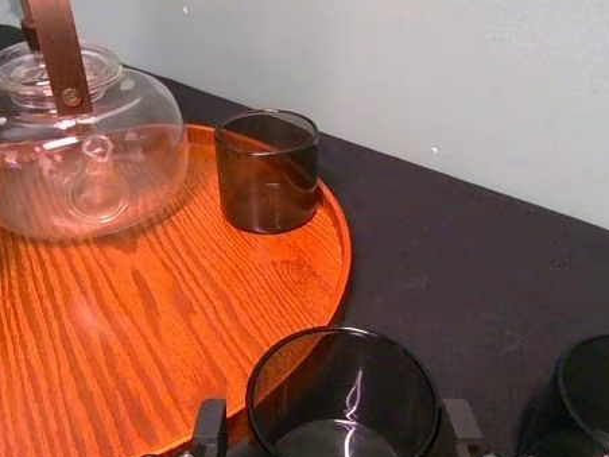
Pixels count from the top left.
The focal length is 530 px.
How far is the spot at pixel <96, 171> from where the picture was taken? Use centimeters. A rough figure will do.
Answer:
Around 31cm.
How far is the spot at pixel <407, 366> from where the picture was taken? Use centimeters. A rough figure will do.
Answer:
Around 19cm.
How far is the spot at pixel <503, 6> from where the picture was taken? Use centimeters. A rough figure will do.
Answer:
Around 36cm.
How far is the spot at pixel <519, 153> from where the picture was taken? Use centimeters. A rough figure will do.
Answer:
Around 39cm.
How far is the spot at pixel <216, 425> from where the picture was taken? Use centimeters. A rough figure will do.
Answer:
Around 16cm.
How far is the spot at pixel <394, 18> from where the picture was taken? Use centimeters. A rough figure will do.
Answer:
Around 41cm.
